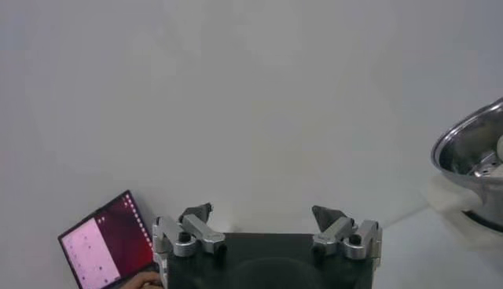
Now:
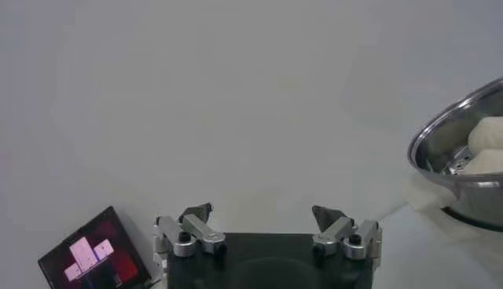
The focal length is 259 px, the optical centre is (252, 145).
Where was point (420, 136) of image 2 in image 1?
[446, 137]
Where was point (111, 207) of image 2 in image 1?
[128, 191]
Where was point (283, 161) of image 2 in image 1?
[299, 156]
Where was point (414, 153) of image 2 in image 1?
[438, 154]
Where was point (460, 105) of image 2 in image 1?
[491, 109]
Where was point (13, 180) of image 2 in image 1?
[39, 158]
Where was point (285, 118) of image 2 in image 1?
[305, 114]
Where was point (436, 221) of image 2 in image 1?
[458, 224]
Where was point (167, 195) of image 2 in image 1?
[182, 182]
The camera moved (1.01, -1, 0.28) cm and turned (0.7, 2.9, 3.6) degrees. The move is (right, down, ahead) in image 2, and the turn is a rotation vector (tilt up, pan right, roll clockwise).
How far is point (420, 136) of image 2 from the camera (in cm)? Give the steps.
In image 1: (446, 137)
Lens distortion: small
Corrected for the turn = (446, 137) rotated by (-0.7, -2.9, -3.6) degrees = (425, 129)
Disparity in y = 129 − 136 = -7 px, too small to triangulate
Depth ≈ 42.8 cm
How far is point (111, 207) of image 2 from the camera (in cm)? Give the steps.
In image 1: (128, 191)
Lens distortion: small
Corrected for the turn = (128, 191) rotated by (-0.7, -2.9, -3.6) degrees = (115, 204)
Disparity in x = 115 − 111 = 4 px, too small to triangulate
Depth ≈ 75.2 cm
